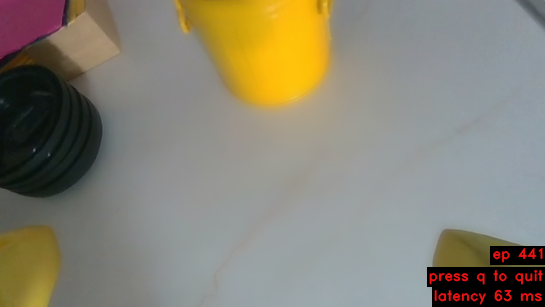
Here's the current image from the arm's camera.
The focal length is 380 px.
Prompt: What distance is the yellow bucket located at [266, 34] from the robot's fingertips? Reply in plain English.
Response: The gap between the jaw tips and the yellow bucket located at [266, 34] is about 5.9 in.

